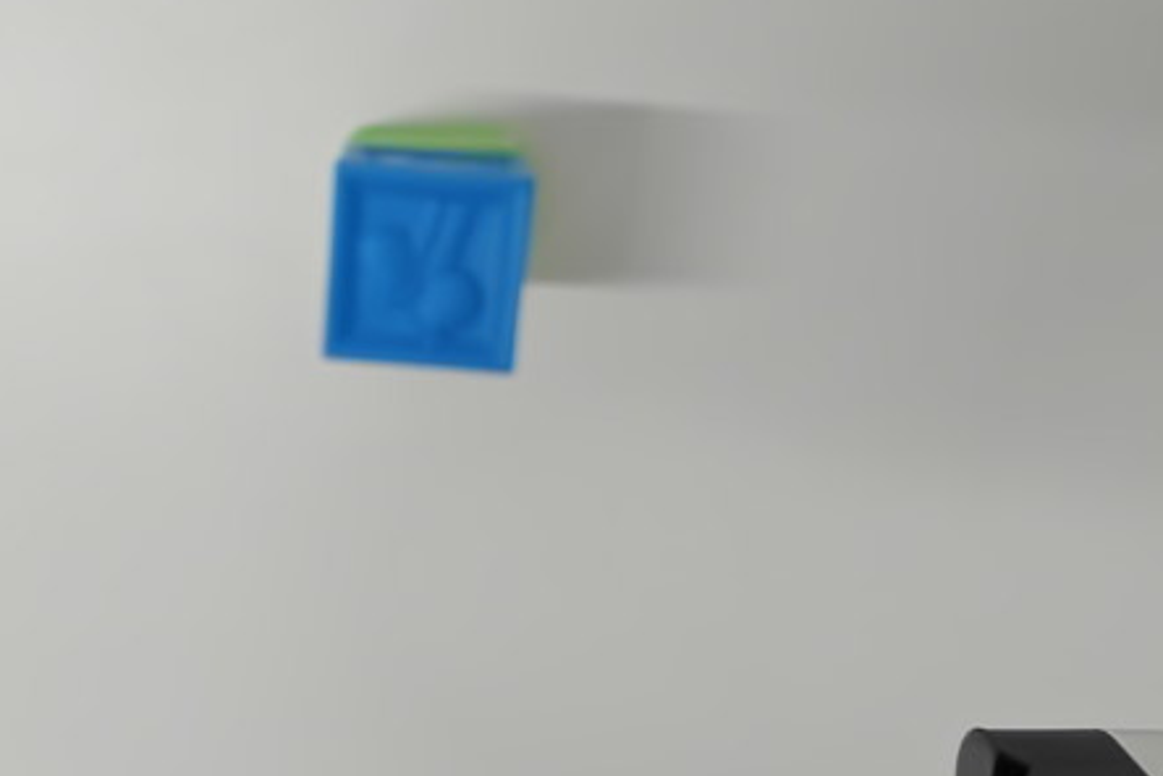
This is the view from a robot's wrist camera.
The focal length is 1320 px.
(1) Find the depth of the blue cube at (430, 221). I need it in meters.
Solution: around 0.36 m
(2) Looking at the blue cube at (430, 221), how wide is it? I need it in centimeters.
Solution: around 5 cm
